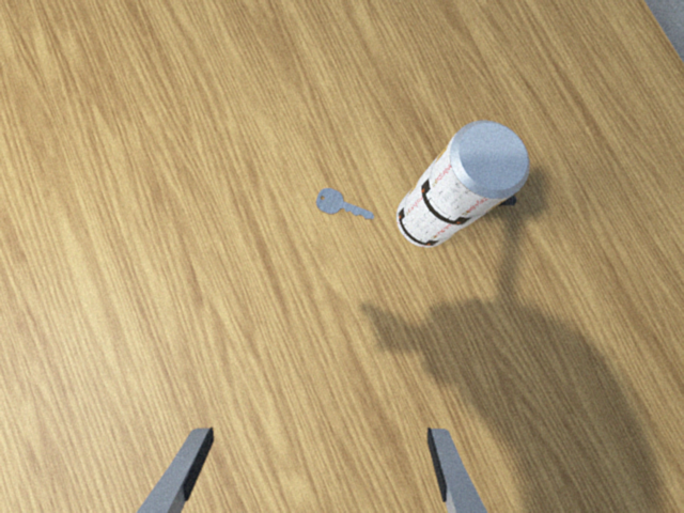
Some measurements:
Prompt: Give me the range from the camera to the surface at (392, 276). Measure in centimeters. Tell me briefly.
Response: About 38.5 cm.

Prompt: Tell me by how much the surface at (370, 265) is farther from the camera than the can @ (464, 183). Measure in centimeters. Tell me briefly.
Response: By about 11.6 cm.

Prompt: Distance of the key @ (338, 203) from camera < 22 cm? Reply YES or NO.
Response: NO

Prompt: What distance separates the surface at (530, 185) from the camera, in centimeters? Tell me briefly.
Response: Around 42.5 cm.

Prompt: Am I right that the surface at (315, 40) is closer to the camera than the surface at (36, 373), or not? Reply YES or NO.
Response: NO

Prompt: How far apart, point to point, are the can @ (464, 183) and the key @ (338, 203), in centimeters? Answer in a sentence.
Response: It comes to 14.4 cm.

